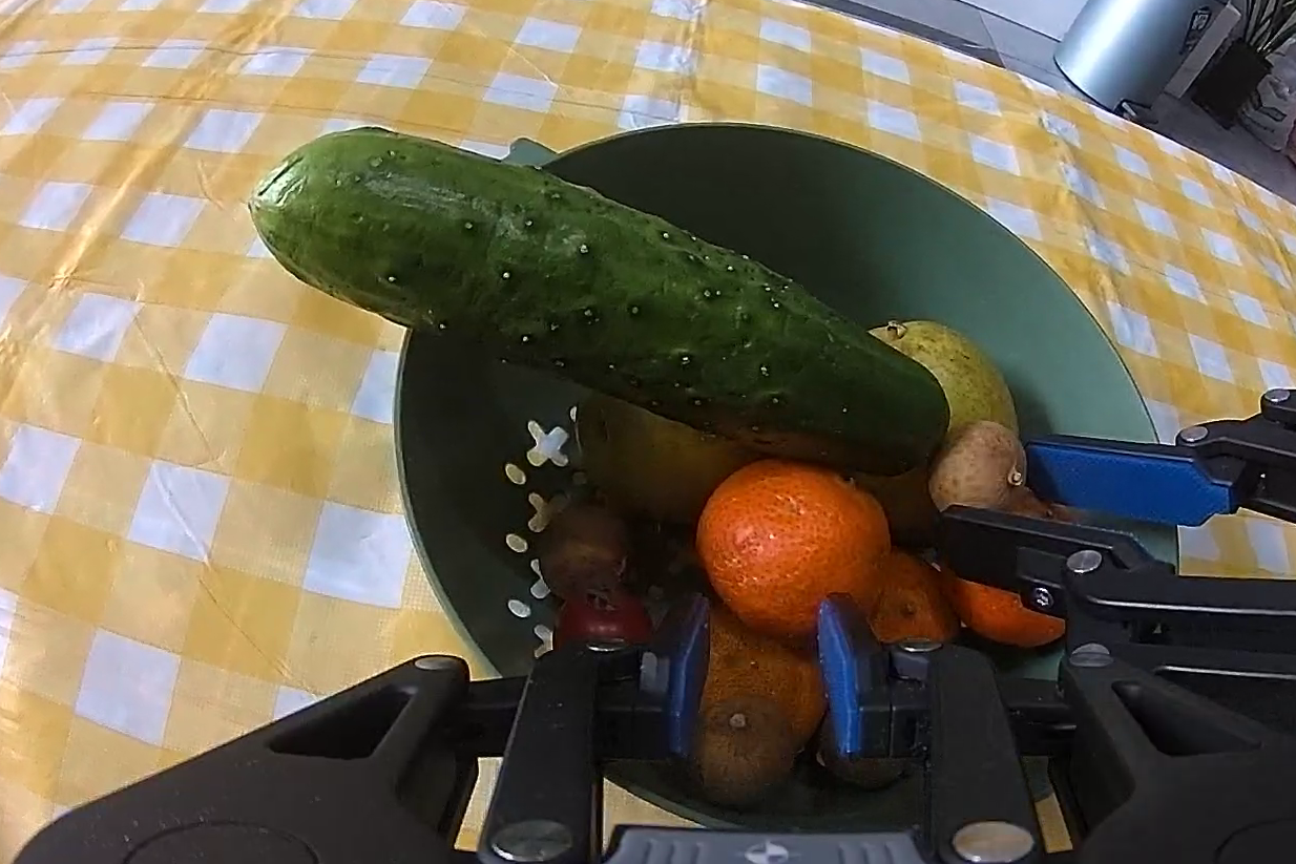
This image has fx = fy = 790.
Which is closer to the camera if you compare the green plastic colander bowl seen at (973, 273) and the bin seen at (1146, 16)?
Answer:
the green plastic colander bowl
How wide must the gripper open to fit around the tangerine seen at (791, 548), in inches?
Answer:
1.8 in
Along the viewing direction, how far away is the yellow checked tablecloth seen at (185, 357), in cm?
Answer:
20.9 cm
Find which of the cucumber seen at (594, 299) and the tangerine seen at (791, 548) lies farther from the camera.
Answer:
the tangerine
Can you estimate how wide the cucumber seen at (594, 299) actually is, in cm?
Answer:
3.6 cm
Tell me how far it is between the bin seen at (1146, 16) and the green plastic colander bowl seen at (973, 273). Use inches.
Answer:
58.5 in
